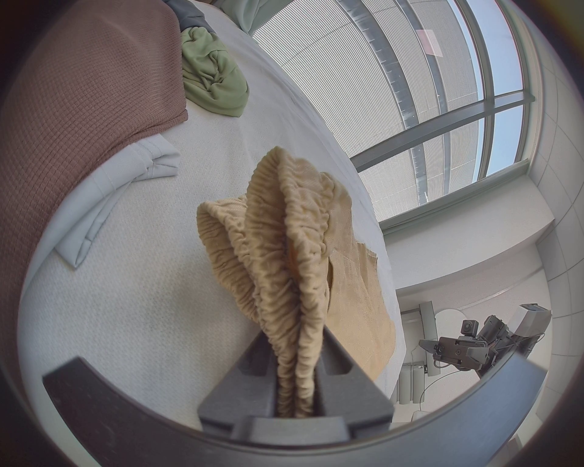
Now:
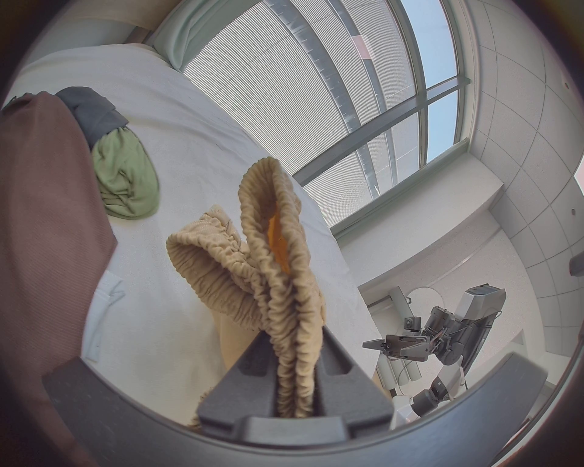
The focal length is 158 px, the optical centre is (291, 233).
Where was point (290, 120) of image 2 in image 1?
[353, 103]
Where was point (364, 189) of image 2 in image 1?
[413, 194]
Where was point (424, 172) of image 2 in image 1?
[480, 186]
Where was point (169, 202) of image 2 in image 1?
[252, 117]
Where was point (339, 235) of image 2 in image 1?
[384, 232]
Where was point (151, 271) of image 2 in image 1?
[222, 165]
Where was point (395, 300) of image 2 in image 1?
[423, 315]
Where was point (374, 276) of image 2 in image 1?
[408, 285]
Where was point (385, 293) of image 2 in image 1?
[415, 305]
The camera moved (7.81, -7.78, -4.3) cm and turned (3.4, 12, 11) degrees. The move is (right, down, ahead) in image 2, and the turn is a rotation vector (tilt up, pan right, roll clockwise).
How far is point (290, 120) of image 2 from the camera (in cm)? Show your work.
Same point in image 1: (353, 103)
Lens distortion: too large to triangulate
Depth ≈ 107.2 cm
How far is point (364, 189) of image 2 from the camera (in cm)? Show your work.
Same point in image 1: (413, 194)
Lens distortion: too large to triangulate
Depth ≈ 186.5 cm
